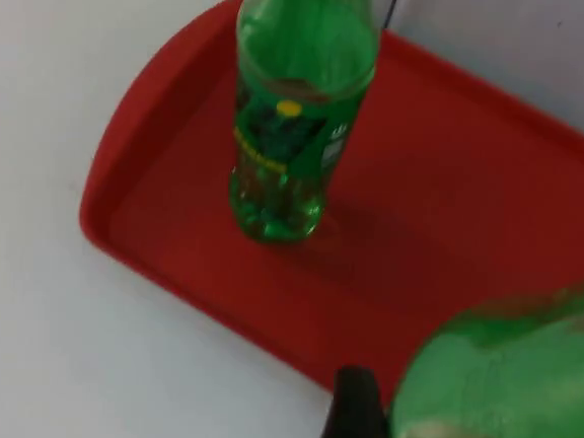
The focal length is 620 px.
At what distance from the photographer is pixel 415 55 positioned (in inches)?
18.90

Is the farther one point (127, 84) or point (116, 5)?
point (116, 5)

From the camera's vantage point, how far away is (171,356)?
1.242ft

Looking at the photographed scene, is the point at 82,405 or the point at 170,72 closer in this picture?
the point at 82,405

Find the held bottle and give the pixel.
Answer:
[515,385]

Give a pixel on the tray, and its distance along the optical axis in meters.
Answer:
(455, 214), 0.446 meters

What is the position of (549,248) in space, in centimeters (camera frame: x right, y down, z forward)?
(18.3, 2.1, 44.2)

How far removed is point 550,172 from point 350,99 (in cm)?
26.0

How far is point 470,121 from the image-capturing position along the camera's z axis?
48.2 cm

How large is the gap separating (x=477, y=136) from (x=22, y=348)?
35.1 centimetres

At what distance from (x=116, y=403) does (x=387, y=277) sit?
0.190 m

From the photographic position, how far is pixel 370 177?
451mm

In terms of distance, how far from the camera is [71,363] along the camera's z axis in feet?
1.213

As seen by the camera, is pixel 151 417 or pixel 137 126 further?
pixel 137 126

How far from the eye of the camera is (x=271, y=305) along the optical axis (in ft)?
1.302

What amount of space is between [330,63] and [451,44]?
22.9 centimetres

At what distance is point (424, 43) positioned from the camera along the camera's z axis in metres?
0.467

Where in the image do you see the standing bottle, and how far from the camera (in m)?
(290, 133), 0.288 m

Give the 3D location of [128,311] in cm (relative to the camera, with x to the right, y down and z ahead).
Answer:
(-10.3, 5.9, 38.8)

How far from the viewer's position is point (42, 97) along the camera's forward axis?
452mm
